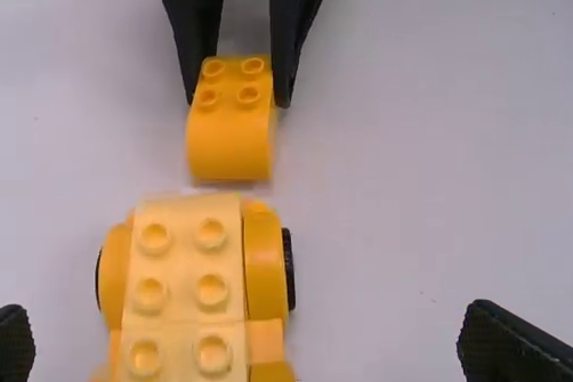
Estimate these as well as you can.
> Sideways distance, fingertips to the yellow block seen at <231, 122>?
6 mm to the left.
> How much more forward travel do the fingers need to be level with the yellow block seen at <231, 122>?
~89 mm.
